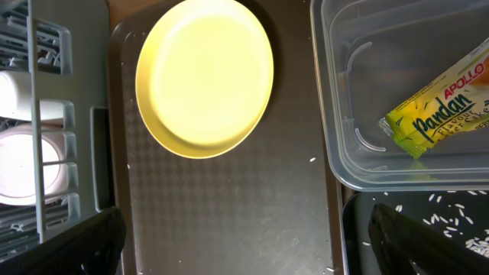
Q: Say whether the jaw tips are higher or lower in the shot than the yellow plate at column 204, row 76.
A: Lower.
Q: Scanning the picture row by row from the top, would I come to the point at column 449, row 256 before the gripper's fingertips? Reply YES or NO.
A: NO.
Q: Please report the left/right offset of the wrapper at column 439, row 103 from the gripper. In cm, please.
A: 15.6 to the right
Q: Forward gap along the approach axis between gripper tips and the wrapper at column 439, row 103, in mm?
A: 117
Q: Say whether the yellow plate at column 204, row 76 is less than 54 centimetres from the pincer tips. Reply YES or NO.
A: YES.
